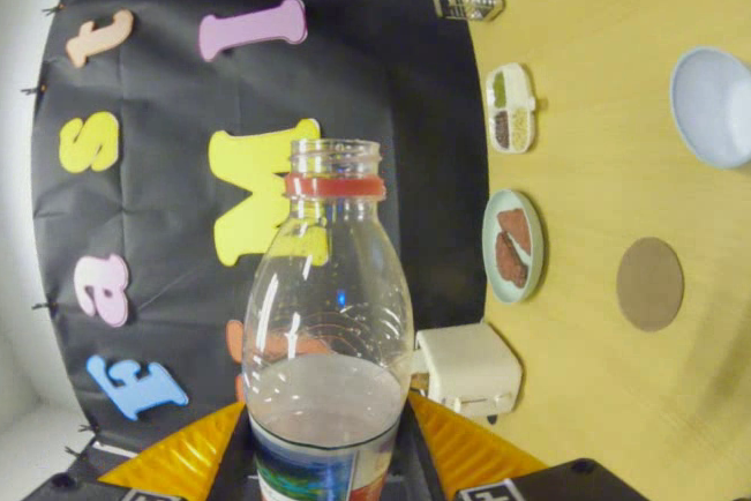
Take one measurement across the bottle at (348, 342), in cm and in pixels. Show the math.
True size ≈ 5.1 cm
Opposite edges: (243, 342), (412, 342)
Size in the image = 412 - 243 = 169 px
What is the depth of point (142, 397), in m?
1.102
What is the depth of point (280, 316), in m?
0.105
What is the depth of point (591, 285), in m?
0.366
